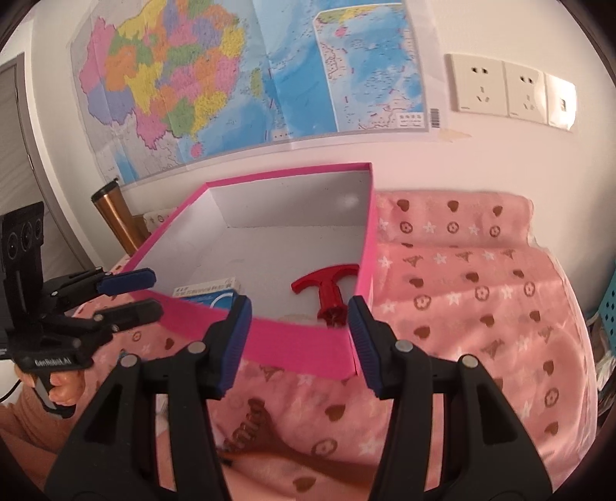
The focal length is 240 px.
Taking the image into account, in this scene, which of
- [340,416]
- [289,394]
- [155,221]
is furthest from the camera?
[155,221]

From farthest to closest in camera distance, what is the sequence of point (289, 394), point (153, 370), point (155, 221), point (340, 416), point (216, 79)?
point (155, 221) > point (216, 79) > point (289, 394) > point (340, 416) > point (153, 370)

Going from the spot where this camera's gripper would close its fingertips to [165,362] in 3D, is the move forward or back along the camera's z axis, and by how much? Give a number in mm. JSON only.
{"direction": "back", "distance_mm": 60}

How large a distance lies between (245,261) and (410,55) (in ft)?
1.269

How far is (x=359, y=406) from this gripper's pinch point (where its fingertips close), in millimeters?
126

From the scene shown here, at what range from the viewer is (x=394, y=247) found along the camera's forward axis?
32.0cm

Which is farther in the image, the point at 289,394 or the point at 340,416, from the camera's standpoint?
the point at 289,394

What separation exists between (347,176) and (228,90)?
23.7 centimetres

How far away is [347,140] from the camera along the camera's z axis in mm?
318

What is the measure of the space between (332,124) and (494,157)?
25.2cm

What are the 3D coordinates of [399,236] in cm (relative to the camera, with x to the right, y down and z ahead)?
(15.3, -0.8, 33.8)

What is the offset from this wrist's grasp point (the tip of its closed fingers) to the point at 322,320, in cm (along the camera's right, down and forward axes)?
(2.3, 4.4, 10.5)

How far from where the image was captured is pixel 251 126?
0.348 meters

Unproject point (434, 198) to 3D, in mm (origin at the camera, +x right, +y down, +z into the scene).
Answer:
(196, -62, 299)

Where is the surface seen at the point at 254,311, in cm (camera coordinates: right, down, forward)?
(-5.5, 8.7, 28.2)

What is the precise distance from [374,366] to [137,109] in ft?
1.995

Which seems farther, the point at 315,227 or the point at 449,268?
the point at 315,227

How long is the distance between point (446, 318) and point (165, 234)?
38.8 centimetres

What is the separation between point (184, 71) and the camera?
304 mm

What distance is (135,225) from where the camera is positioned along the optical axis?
49.5 centimetres

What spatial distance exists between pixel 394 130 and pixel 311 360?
0.300m

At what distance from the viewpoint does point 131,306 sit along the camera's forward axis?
12.7 centimetres

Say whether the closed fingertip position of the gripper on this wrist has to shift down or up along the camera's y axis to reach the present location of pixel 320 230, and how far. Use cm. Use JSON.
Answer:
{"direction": "up", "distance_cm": 5.5}

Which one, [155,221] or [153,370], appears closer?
[153,370]

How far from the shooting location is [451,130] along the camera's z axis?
25.1cm

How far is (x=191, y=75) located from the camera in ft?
1.012

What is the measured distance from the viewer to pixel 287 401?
18.8 cm
